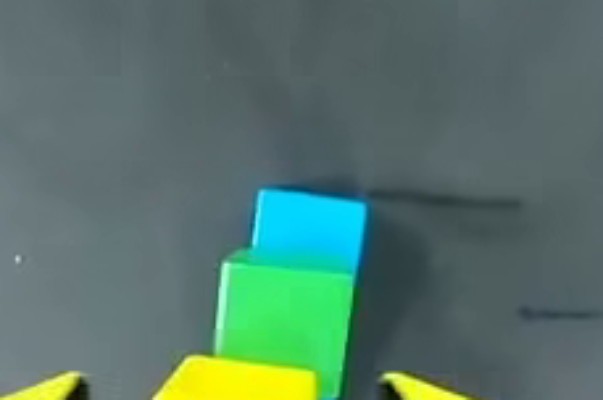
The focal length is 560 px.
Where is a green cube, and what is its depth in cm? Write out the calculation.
Position in the image: (285, 306)
Endpoints: (216, 315), (346, 332)
Size in the image = sqrt((346 - 216)^2 + (332 - 315)^2) = 131 px
Physical size ≈ 3.0 cm
Depth = focal length * physical size / size in the image = 560 * 3.0 / 131 = 12.8 cm
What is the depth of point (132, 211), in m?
0.186
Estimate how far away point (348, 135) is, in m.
0.178
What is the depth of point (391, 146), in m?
0.176
